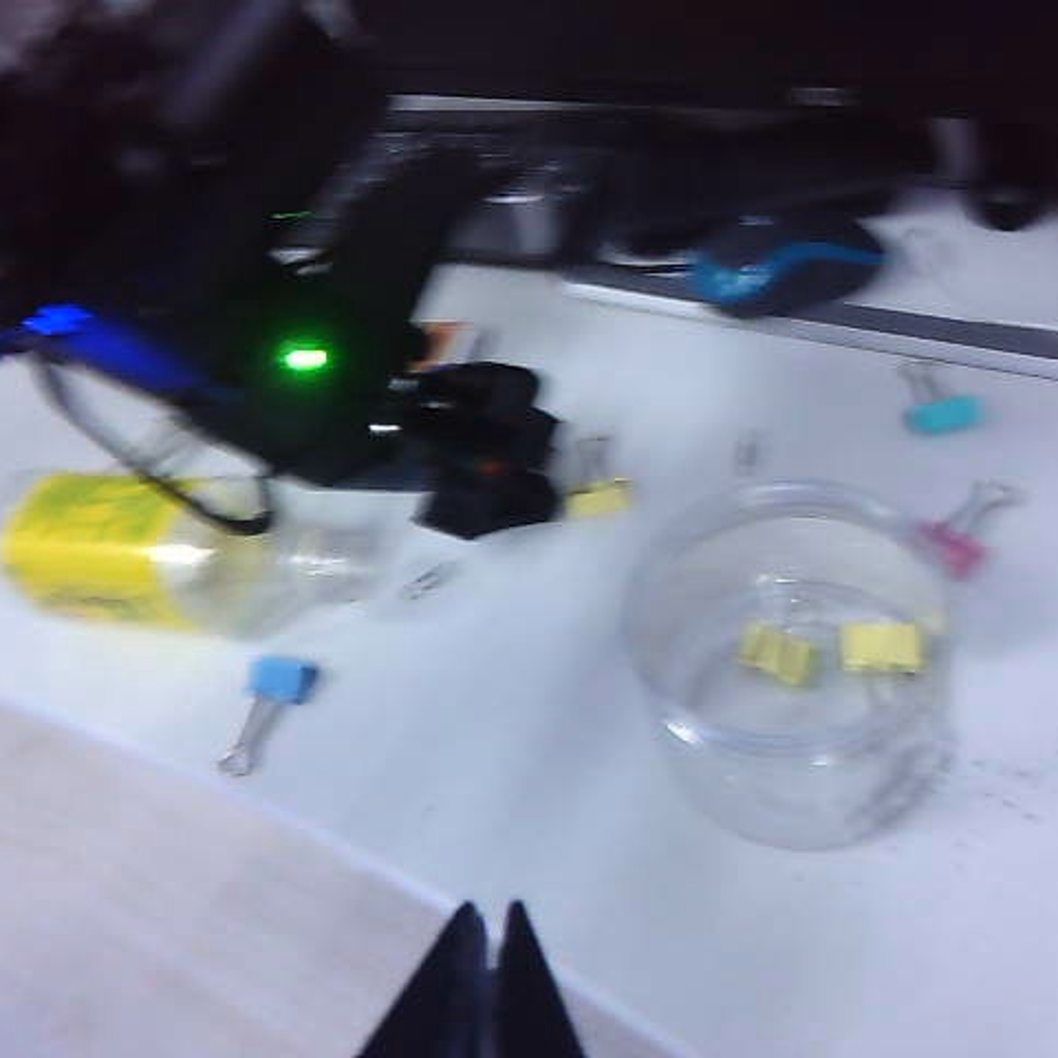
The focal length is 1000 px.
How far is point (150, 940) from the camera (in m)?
0.412
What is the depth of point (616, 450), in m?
0.454
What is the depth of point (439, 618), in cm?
41.3
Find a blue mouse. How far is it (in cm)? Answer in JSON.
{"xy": [763, 265], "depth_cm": 45.6}
